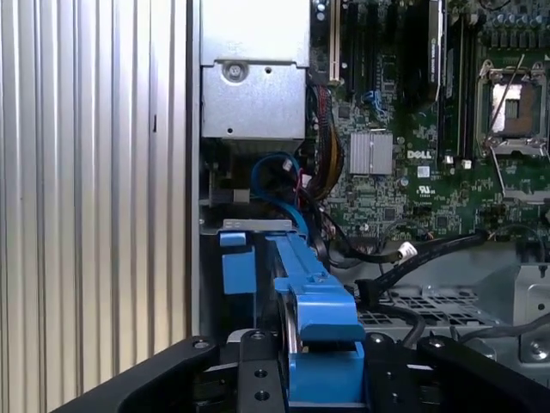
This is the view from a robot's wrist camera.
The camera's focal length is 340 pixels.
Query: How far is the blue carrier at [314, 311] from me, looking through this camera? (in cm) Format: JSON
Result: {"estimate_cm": 10.9}
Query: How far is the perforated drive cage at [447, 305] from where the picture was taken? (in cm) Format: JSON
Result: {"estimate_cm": 34.0}
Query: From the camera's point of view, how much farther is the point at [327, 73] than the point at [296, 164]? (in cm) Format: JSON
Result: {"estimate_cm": 7.9}
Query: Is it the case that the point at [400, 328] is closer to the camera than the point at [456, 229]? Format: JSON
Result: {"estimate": true}
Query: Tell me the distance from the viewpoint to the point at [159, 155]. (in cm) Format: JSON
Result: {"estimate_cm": 36.8}
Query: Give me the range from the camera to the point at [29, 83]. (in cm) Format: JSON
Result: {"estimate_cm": 35.3}
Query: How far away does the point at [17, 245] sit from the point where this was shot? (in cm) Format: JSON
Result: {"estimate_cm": 36.1}
